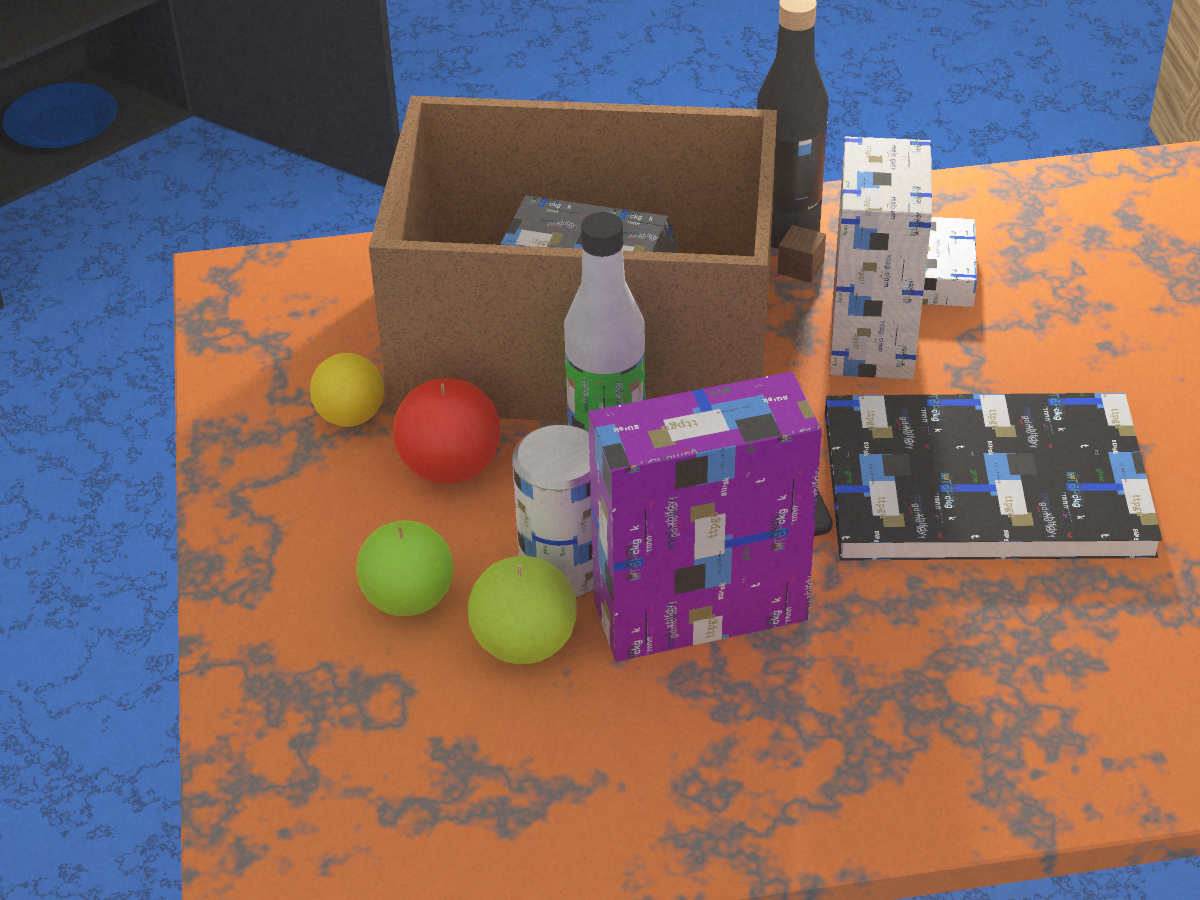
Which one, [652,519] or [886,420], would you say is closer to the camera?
[652,519]

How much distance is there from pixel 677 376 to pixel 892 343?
0.602 feet

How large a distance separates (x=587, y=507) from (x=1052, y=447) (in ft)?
1.274

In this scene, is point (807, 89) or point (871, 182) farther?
point (807, 89)

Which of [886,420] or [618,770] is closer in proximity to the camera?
[618,770]

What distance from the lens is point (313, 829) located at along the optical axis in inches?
55.71

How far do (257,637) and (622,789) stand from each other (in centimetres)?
30.0

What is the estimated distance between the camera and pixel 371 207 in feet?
9.610

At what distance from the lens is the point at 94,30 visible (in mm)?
3147

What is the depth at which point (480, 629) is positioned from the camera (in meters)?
1.482

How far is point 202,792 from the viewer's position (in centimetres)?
143.9

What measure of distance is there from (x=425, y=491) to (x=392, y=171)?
9.97 inches

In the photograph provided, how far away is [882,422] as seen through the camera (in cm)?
166.1

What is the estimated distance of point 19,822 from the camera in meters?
2.188

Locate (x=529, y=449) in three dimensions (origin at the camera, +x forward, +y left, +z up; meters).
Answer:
(1.499, 0.050, 0.000)

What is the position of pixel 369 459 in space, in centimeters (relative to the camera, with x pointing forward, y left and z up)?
(167.1, 18.2, -0.8)

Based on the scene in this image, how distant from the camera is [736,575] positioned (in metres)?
1.484
